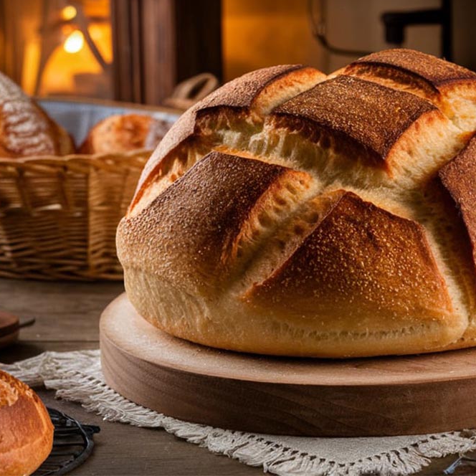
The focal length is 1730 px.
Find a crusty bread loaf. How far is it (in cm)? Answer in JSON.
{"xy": [365, 214], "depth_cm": 93.5}
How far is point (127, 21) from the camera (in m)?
1.759
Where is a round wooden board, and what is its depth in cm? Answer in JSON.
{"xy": [358, 380], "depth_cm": 92.0}
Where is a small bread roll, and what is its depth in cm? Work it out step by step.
Pixel: (123, 135)
Edge pixels: (79, 147), (168, 126)
Span in the image = √((168 − 79)² + (147 − 126)²) = 91 px
Real span ≈ 6.8 cm
Distance = focal length × real span / span in the image = 1730 × 6.8 / 91 = 129.3 cm
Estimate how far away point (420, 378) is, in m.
0.922
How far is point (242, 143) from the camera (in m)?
0.995
